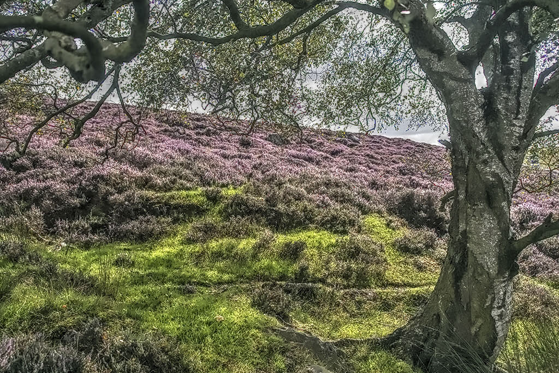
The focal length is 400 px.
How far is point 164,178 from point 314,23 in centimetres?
907

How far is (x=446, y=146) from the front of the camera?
6296 millimetres

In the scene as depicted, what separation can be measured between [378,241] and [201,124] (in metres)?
17.3

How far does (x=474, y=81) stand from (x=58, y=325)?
680 cm

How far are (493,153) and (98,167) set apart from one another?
11.9 metres

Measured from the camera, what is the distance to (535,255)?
13169mm

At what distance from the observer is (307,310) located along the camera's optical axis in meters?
8.00

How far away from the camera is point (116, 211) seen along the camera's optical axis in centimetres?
1085

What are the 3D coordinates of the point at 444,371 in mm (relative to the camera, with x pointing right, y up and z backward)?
(2385, -2709, -6138)

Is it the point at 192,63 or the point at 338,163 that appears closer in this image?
the point at 192,63

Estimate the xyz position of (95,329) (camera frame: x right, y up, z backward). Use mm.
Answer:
(-2526, -1960, -5275)

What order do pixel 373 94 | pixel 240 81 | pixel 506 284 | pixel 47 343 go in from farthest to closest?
1. pixel 373 94
2. pixel 240 81
3. pixel 506 284
4. pixel 47 343

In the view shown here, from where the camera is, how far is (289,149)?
78.6 ft

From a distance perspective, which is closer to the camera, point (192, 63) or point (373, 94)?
point (192, 63)

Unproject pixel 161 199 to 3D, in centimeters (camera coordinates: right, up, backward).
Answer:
(-367, -40, -1198)

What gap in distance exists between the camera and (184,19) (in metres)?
7.28

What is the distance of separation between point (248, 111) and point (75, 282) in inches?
173

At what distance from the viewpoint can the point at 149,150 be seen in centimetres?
1722

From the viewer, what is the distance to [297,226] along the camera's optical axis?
12.2 metres

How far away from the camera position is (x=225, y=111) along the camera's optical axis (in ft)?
29.6

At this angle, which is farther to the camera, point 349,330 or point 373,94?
point 373,94

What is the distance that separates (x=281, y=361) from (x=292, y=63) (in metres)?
5.47

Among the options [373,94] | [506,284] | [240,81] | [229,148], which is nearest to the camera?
[506,284]
